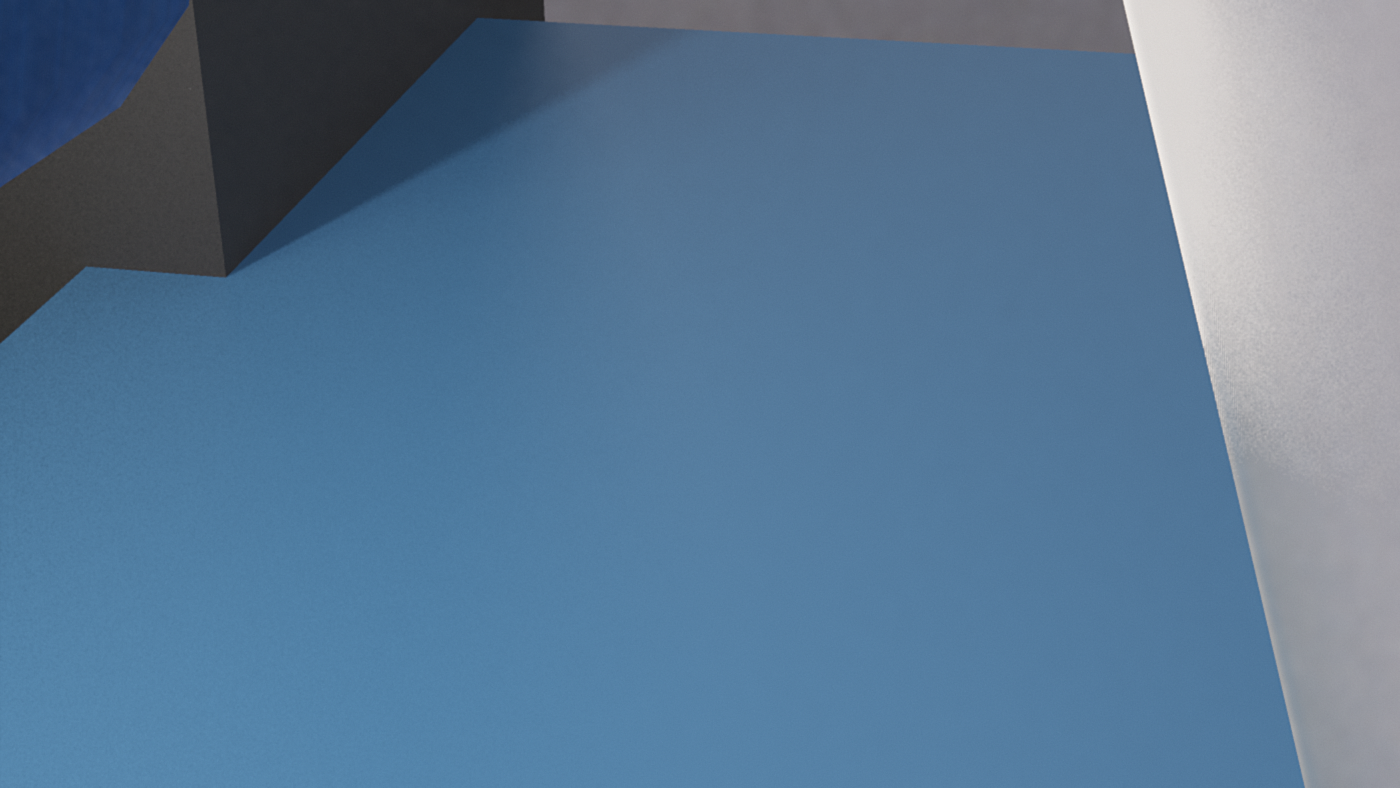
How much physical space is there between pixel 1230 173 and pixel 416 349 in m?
0.740

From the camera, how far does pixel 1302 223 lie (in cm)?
27.3

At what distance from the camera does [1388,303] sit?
27.2cm

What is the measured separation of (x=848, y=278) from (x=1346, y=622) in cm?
76.0

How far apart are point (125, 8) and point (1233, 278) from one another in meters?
0.141

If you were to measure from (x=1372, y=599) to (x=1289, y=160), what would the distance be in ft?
0.206

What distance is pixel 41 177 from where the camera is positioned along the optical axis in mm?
1059

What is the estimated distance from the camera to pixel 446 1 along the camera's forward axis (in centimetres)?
135.2

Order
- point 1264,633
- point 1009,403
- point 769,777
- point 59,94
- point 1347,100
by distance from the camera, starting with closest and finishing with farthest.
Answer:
point 59,94 < point 1347,100 < point 769,777 < point 1264,633 < point 1009,403

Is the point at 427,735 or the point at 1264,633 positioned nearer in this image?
the point at 427,735

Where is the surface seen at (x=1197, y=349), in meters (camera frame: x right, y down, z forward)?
(0.220, -0.020, 0.981)

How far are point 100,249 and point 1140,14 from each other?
2.823 ft

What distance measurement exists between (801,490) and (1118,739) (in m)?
0.192

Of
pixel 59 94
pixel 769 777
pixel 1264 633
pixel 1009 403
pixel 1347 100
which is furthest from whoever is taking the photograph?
pixel 1009 403

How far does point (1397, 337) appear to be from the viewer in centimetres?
27.3

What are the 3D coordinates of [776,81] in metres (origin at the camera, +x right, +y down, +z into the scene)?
(0.045, -0.183, 1.301)

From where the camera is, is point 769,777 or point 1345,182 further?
point 769,777

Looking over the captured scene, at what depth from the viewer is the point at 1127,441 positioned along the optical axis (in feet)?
2.976

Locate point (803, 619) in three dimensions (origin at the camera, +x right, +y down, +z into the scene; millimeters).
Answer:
(37, 80, 793)

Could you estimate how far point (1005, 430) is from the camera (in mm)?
917

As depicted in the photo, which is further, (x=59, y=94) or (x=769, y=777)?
(x=769, y=777)

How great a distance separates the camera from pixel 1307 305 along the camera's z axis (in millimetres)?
278

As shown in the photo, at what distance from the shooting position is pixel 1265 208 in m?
0.275
